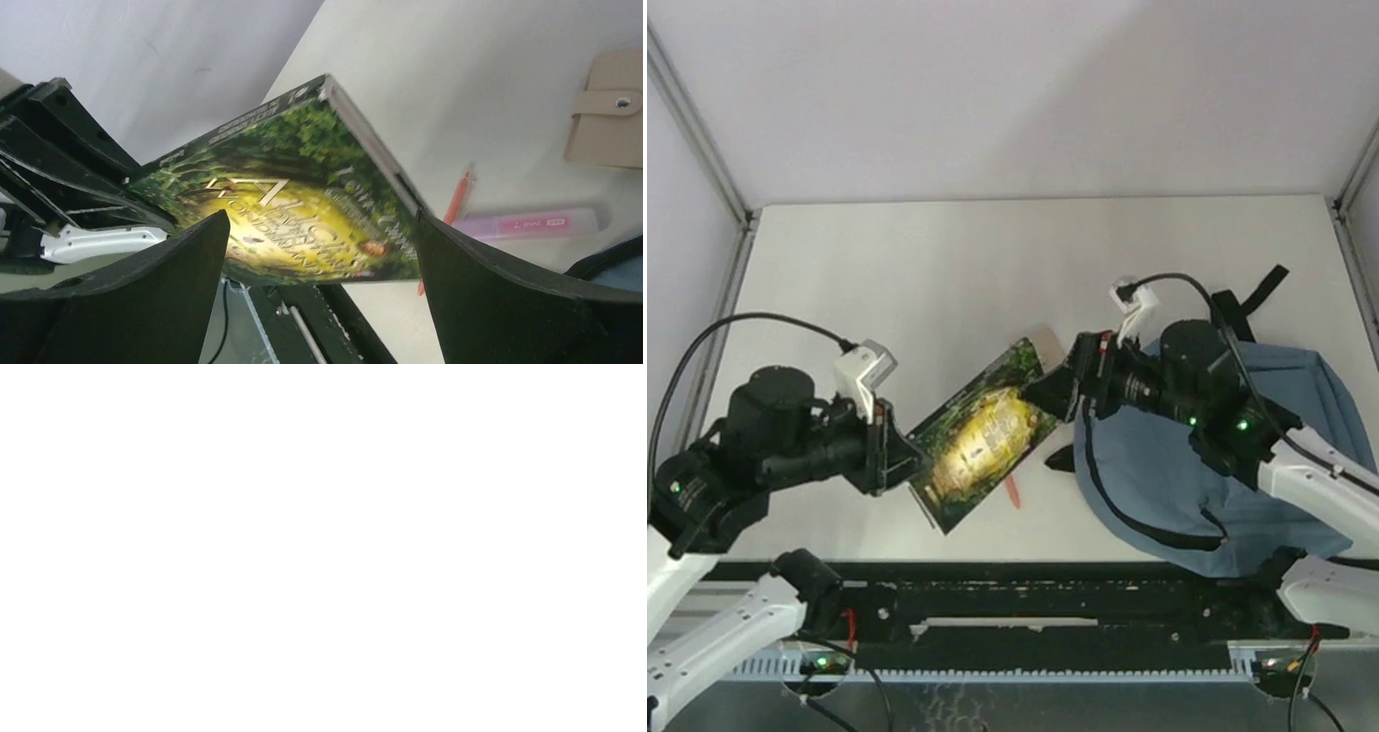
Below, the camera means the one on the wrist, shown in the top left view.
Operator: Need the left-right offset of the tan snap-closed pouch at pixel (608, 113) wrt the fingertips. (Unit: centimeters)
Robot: 24.0 centimeters to the right, more or less.
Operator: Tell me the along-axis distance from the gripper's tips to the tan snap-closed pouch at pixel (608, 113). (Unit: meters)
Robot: About 0.134 meters, forward only.
